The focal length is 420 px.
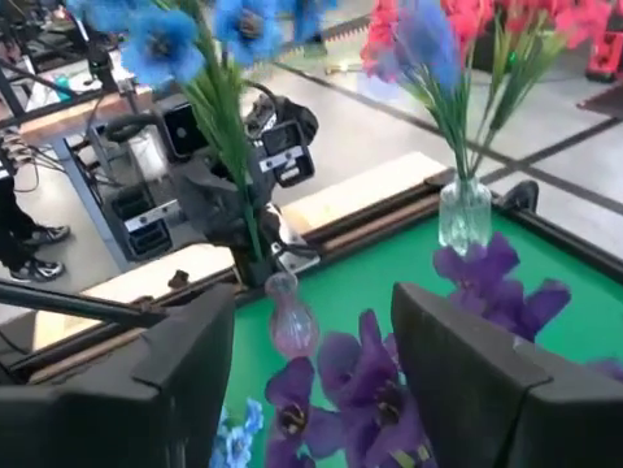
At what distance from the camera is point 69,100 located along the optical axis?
159.5 centimetres

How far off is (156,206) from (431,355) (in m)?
0.310

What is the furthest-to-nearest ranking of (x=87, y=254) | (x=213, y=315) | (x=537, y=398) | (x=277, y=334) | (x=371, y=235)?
1. (x=87, y=254)
2. (x=371, y=235)
3. (x=277, y=334)
4. (x=213, y=315)
5. (x=537, y=398)

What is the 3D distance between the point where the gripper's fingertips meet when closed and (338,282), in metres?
0.491

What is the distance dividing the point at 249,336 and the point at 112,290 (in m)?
0.265

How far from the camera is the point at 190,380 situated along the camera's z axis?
0.066 metres

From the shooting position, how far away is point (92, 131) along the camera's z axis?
1.561 meters

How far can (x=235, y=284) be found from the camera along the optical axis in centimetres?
60.4

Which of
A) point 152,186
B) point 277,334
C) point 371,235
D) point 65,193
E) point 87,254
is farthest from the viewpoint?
point 65,193

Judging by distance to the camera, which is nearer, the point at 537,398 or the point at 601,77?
the point at 537,398

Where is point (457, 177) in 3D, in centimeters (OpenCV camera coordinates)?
(18.8, -7.3, 56.5)

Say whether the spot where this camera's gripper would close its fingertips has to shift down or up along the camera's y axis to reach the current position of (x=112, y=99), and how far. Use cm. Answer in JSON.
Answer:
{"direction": "up", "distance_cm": 54.1}

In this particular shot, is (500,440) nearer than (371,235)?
Yes

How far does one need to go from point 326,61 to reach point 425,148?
6.410 feet

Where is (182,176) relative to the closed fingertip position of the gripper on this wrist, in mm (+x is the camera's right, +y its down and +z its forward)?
(-111, -67, 240)

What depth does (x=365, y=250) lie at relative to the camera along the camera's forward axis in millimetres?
642

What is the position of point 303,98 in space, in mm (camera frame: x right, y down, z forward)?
(-77, -1119, 3470)

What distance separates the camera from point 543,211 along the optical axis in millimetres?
1899

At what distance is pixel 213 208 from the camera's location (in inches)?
14.02

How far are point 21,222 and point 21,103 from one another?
869mm

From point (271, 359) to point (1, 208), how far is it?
1.992 meters

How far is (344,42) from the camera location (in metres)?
4.318

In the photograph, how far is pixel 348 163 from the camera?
252.4 centimetres

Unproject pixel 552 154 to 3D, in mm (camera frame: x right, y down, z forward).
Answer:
(1210, -404, 2233)

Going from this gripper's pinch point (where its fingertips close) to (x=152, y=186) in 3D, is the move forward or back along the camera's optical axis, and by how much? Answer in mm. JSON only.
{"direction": "forward", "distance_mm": 244}

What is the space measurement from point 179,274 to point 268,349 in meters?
0.207

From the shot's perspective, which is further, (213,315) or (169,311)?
(169,311)
